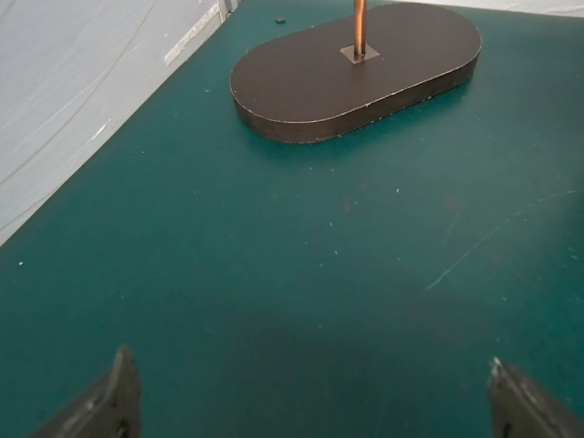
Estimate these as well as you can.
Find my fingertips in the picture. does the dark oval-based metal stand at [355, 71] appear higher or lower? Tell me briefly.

The dark oval-based metal stand at [355, 71] is higher in the picture.

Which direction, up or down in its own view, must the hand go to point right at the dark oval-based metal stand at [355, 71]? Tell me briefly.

The gripper should go up.

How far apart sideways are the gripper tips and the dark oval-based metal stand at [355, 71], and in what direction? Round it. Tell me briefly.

3 cm to the right to line up with the dark oval-based metal stand at [355, 71].

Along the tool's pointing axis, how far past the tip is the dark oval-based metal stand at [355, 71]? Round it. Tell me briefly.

The dark oval-based metal stand at [355, 71] is 22 cm ahead.

